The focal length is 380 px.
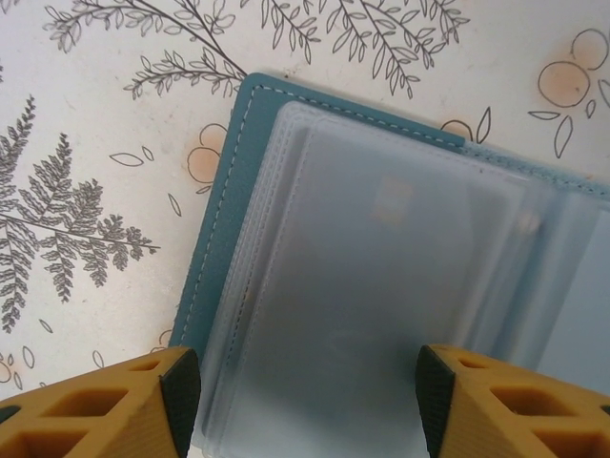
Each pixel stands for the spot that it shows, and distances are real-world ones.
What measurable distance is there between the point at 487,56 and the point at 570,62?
0.021 meters

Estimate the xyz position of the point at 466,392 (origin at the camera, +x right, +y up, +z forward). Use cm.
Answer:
(2.9, -3.0, 6.8)

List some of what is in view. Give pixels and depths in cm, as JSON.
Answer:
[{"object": "floral-printed tablecloth", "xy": [96, 143], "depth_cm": 10.3}]

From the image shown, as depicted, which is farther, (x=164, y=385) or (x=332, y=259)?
(x=332, y=259)

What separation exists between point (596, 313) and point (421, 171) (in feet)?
0.192

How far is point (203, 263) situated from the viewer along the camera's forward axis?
0.105 meters

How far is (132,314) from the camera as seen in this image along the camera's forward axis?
0.110 metres

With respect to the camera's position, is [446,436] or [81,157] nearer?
[446,436]

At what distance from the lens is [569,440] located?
5.8 cm

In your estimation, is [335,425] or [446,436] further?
[335,425]

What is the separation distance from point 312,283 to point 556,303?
0.208ft

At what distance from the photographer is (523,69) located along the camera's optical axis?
0.312 ft

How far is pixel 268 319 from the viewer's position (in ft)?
0.335

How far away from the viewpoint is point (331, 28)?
0.096 m

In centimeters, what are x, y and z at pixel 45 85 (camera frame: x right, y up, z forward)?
(-7.1, 3.9, 10.2)

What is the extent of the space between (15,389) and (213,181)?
9.1 cm

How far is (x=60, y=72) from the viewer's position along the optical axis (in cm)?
10.1

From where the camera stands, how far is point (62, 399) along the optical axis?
66 mm
